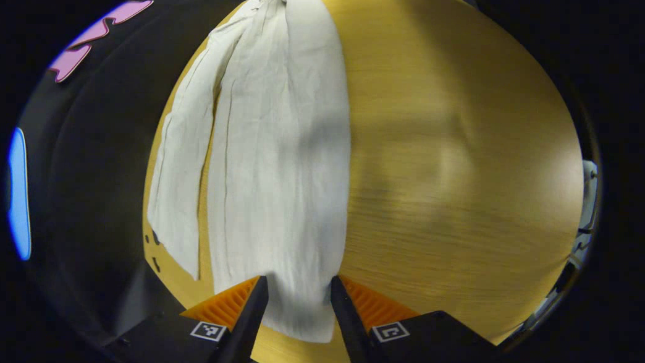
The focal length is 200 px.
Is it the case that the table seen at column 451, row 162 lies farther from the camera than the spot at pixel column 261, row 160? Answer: No.
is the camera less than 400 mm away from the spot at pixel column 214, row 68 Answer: Yes.
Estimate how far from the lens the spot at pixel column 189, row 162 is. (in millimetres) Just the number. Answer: 233
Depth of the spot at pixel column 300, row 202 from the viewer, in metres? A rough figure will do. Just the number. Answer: 0.15
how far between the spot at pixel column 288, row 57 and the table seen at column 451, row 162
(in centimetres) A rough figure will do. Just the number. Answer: 18
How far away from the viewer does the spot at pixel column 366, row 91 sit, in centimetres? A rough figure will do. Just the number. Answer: 13
